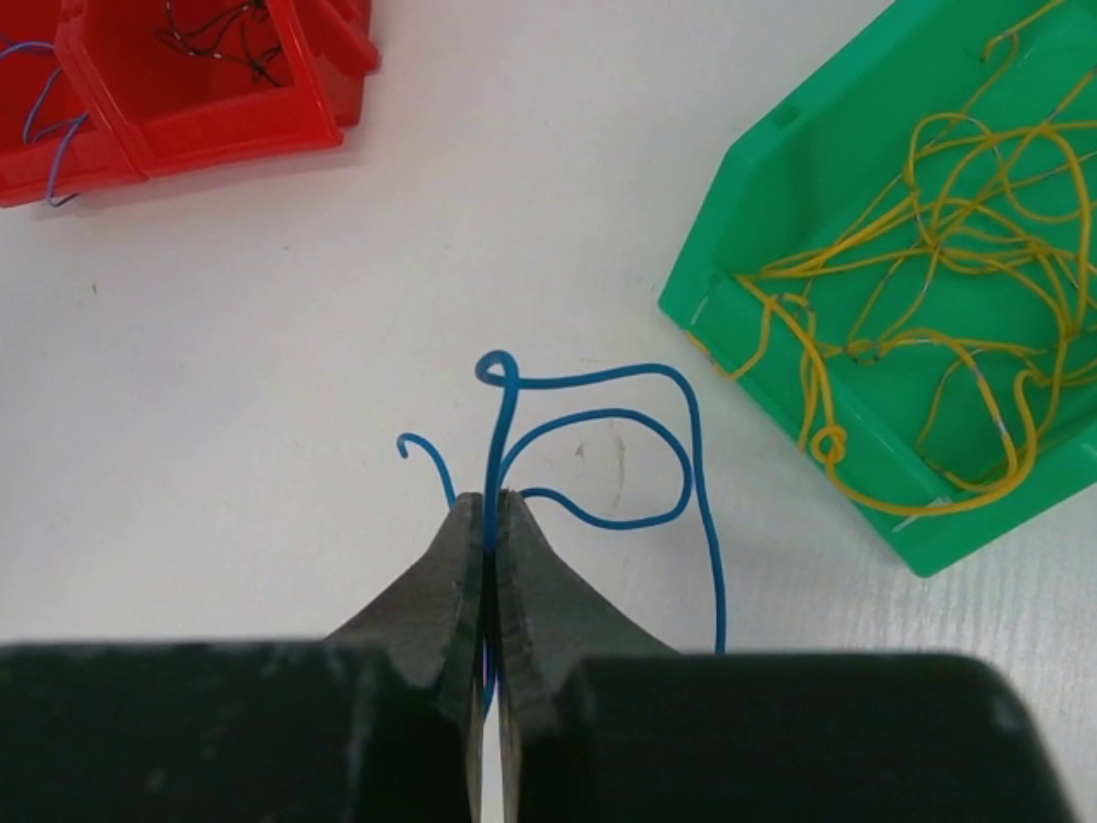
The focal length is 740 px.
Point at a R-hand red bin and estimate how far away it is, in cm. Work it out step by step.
Pixel: (196, 115)
Endpoints: (76, 88), (362, 88)
Span in pixels = 362 - 76 = 286 px
Real span: about 13.6 cm
Depth = focal length * real span / span in pixels = 740 * 13.6 / 286 = 35.2 cm
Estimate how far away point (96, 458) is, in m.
0.393
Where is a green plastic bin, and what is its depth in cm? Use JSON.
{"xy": [816, 158], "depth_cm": 22.0}
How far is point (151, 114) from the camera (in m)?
0.364
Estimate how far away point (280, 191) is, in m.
0.378
